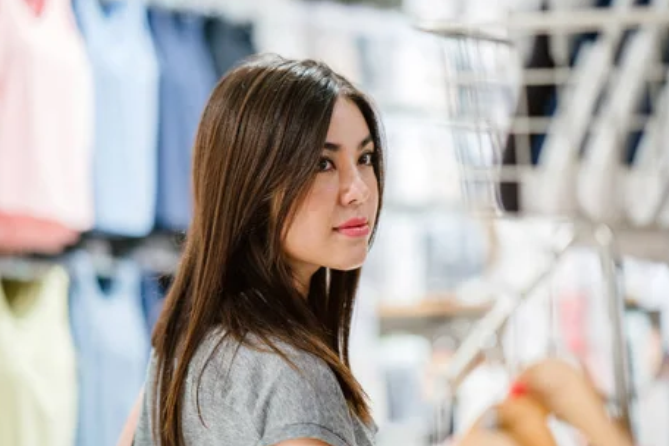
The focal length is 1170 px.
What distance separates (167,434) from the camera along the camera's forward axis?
134 centimetres

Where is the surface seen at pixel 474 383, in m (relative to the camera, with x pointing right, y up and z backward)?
(0.46, -0.53, -3.83)

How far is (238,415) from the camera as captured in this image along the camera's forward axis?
1.27 metres

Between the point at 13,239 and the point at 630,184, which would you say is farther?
the point at 13,239

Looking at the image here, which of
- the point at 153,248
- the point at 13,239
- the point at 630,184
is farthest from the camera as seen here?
the point at 153,248

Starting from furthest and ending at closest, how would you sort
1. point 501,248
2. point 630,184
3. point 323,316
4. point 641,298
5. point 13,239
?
point 501,248 > point 641,298 > point 13,239 > point 323,316 > point 630,184

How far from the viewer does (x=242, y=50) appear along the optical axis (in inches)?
138

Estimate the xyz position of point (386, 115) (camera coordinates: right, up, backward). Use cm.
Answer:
(19, 40, -429)

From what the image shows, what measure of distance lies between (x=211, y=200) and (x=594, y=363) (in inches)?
127

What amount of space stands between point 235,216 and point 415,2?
10.5 ft

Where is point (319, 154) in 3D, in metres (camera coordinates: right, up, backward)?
(-0.02, 0.08, -1.37)

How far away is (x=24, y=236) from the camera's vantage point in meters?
2.89

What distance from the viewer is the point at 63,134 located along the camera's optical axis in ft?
9.60

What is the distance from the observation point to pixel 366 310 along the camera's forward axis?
3.94 metres

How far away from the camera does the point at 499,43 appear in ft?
4.75

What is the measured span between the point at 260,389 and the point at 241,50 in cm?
234

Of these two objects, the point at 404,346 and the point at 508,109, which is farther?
the point at 404,346

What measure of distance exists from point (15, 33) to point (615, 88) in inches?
75.9

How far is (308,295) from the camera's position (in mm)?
1594

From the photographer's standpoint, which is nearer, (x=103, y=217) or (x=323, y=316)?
(x=323, y=316)

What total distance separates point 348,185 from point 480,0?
140 inches

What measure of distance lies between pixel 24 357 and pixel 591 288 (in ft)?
8.03

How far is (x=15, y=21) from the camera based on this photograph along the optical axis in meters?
2.86
